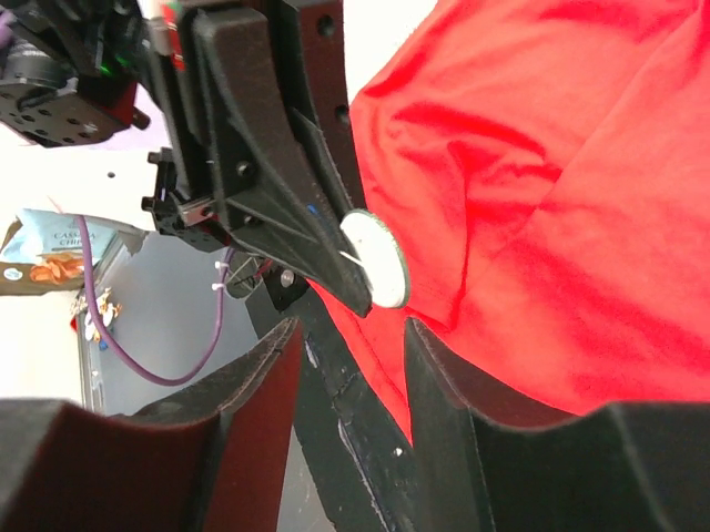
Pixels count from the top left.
Which object, pixel <269, 206> or pixel <656, 345>, has more distance to the camera?
pixel <656, 345>
Does pixel <662, 386> or pixel <184, 153> sit farther from the camera?
pixel <662, 386>
Between pixel <43, 58> and pixel <639, 249>, which is nearer the lens?
pixel <43, 58>
Pixel <401, 371> — depth?
0.36 meters
